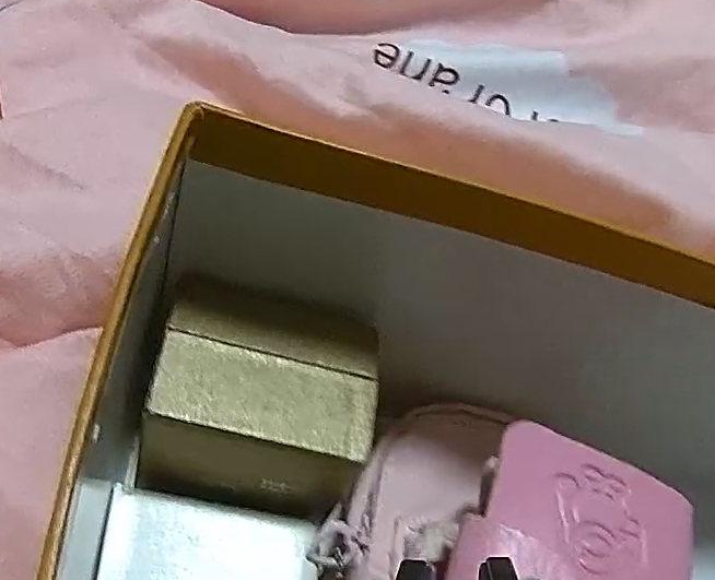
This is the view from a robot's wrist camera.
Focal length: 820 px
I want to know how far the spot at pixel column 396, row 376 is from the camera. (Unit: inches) 9.8 in
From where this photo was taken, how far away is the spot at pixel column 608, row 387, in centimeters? 24.6 cm
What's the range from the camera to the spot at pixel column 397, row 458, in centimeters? 23.2 cm
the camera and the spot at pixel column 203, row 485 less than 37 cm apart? yes
